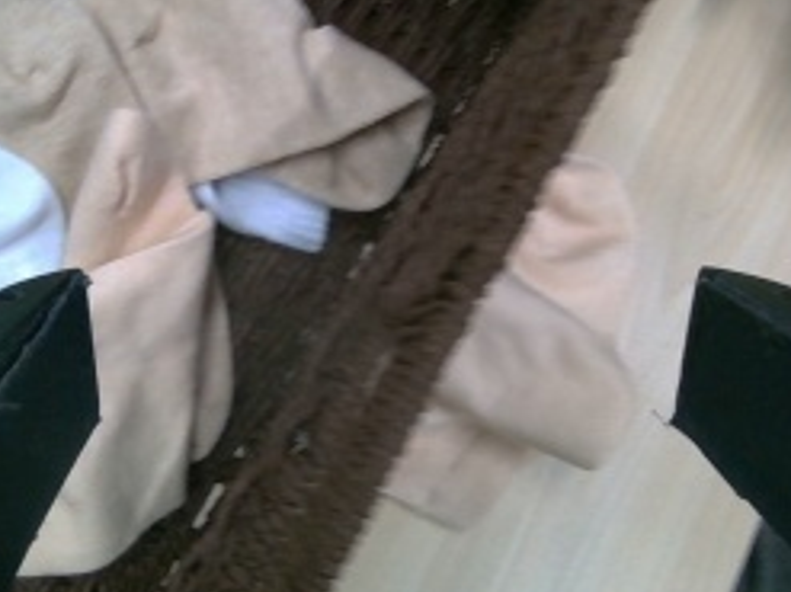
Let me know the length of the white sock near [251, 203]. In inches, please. approximately 1.8 inches
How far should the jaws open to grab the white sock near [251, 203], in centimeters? approximately 1.9 centimeters
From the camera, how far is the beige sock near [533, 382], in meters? approximately 0.229 meters
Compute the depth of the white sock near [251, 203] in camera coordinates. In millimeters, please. approximately 235 millimeters
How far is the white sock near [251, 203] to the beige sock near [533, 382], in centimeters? approximately 11.1 centimeters
